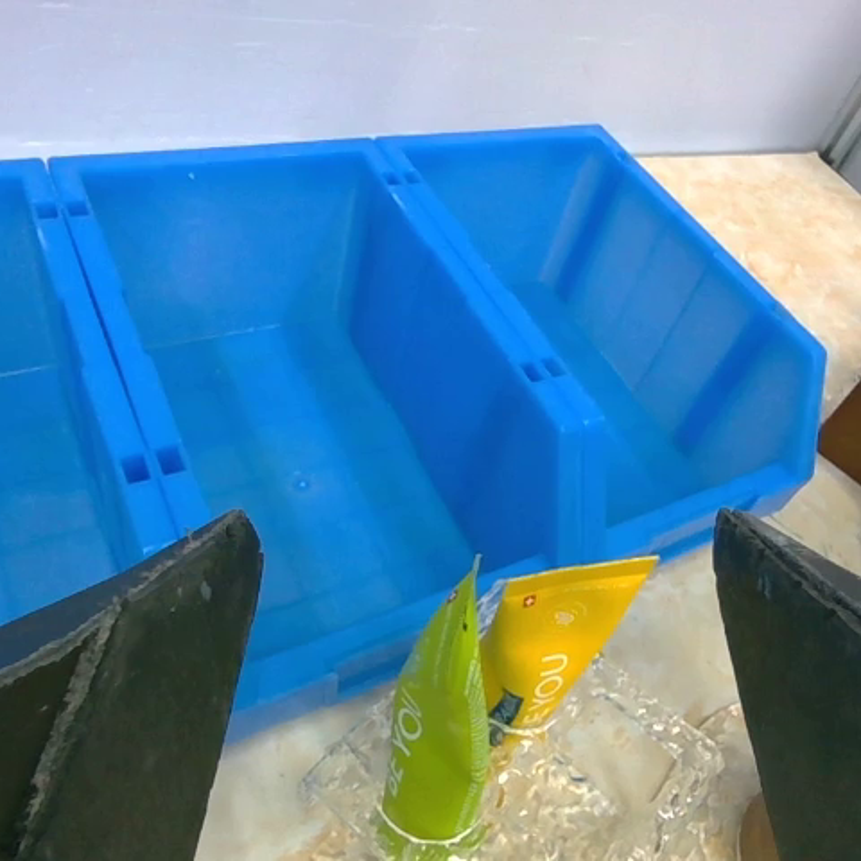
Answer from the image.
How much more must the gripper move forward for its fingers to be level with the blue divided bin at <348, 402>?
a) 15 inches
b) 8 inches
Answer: b
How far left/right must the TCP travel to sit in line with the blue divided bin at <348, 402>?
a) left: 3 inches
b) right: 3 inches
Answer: a
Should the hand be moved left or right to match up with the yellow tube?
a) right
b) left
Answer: a
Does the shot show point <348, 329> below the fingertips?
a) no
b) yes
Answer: a
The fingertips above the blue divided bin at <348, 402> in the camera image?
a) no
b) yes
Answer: a
